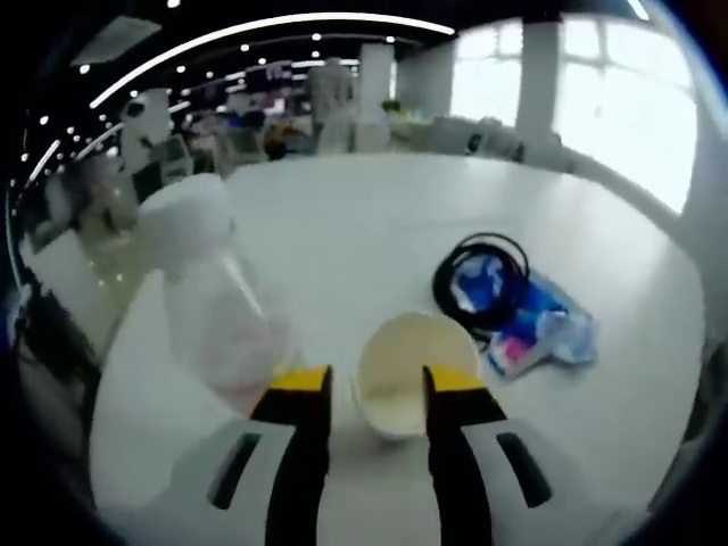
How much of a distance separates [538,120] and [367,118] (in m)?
2.15

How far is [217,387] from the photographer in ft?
0.26

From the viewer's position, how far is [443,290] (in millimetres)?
250

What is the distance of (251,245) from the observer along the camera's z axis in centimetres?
34.4

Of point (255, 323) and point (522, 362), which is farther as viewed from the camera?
point (522, 362)

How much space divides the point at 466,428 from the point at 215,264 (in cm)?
10.0

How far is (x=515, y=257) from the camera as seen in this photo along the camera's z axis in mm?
336

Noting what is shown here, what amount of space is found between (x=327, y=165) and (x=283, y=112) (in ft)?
7.95

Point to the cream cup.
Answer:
[406, 388]

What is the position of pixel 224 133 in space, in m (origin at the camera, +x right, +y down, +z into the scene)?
(-1.818, -1.628, 2.196)

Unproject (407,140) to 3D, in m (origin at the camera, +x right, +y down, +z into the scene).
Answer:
(0.489, -1.832, 3.132)

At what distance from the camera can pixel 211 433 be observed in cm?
13.0

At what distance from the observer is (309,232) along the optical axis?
37.4 cm

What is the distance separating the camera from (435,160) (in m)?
0.81

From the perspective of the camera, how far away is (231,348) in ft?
0.24

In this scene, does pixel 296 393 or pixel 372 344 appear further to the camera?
pixel 372 344

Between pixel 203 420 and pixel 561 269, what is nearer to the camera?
pixel 203 420

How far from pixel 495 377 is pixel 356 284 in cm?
18.2
